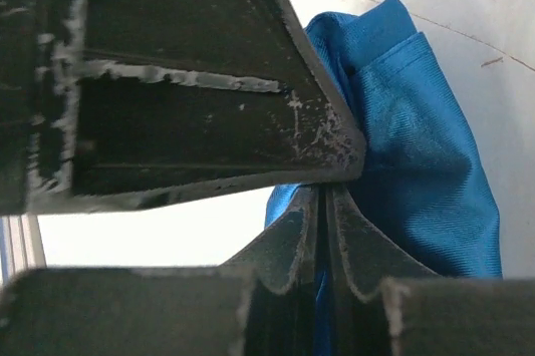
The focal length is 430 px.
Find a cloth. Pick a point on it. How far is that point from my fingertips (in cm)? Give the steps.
Where the fingertips would meet: pixel (322, 187), depth ≈ 14.9 cm
Cloth: pixel (422, 194), depth ≈ 11.8 cm
Ahead = object depth − fingertip depth = 11.8 − 14.9 = -3.1 cm
Right of the fingertips ≈ 2.7 cm
Down from the fingertips ≈ -0.2 cm
Distance = √(ahead² + right² + down²) = √((-3.1)² + 2.7² + (-0.2)²) = 4.1 cm
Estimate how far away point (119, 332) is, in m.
0.030
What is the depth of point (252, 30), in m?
0.094
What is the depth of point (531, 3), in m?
0.125
